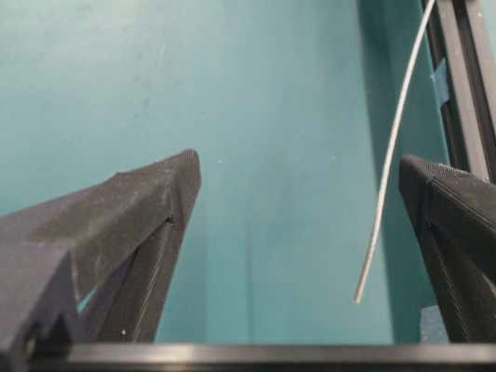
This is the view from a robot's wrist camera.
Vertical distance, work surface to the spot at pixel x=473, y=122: 3.6 centimetres.
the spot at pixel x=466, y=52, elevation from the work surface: 3.3 centimetres.
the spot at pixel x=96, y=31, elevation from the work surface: 0.0 centimetres.
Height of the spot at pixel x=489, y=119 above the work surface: 3.5 centimetres.
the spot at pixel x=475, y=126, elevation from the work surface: 3.6 centimetres.
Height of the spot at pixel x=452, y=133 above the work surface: 2.6 centimetres.
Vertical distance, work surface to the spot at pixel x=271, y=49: 0.0 centimetres.
